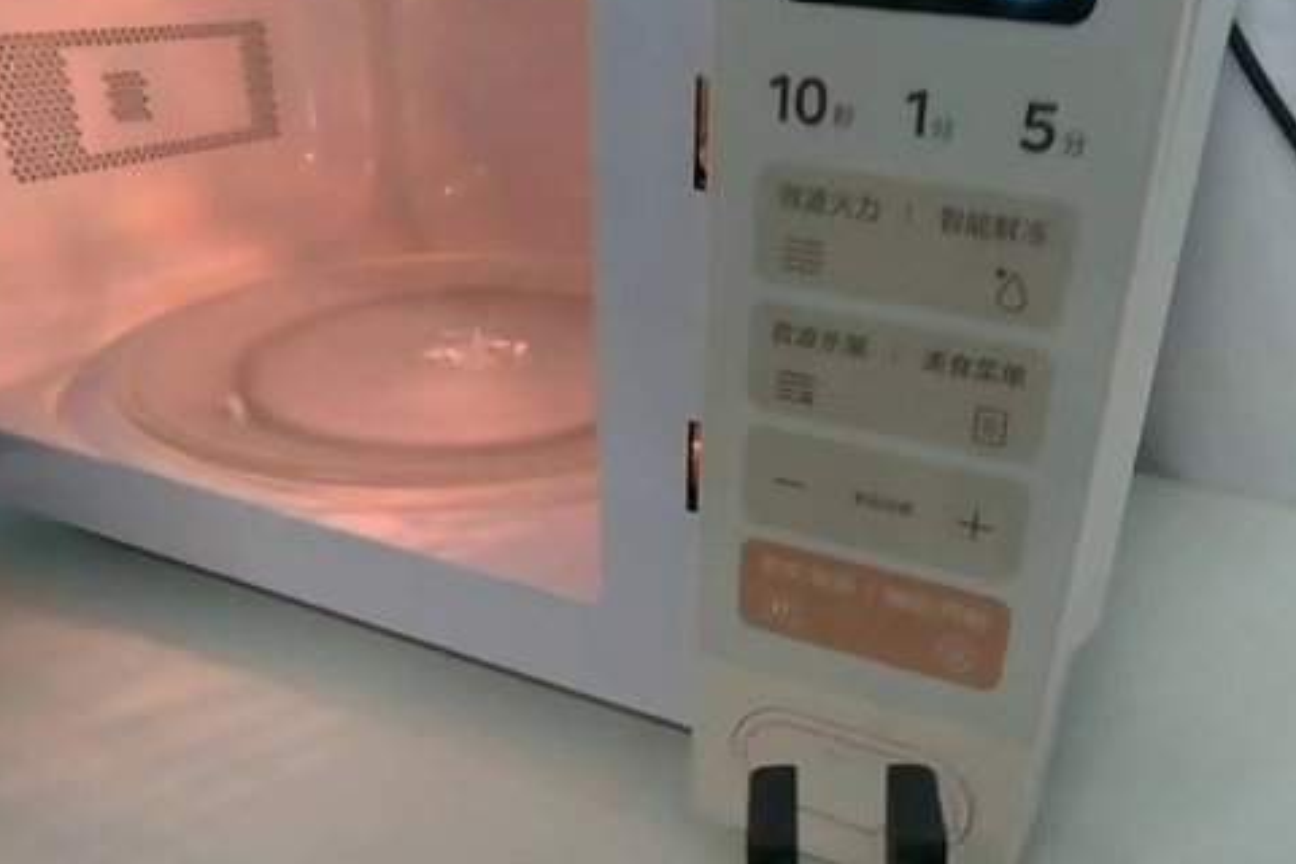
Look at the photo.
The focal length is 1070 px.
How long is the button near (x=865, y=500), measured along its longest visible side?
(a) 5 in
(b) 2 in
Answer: b
